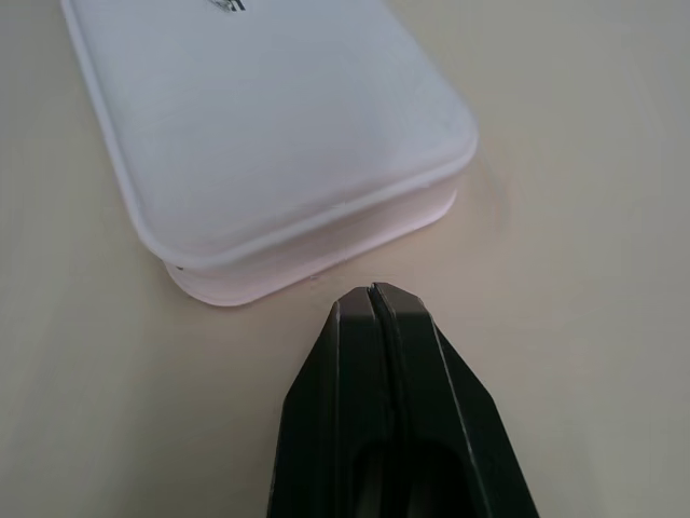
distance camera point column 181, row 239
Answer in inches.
3.4 in.

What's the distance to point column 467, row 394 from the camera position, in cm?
6.1 cm.

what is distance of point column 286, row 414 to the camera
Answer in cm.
6.1 cm.

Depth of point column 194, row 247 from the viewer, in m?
0.085 m.

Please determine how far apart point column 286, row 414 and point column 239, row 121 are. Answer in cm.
6.8 cm.

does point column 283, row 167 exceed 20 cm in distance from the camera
Nope.

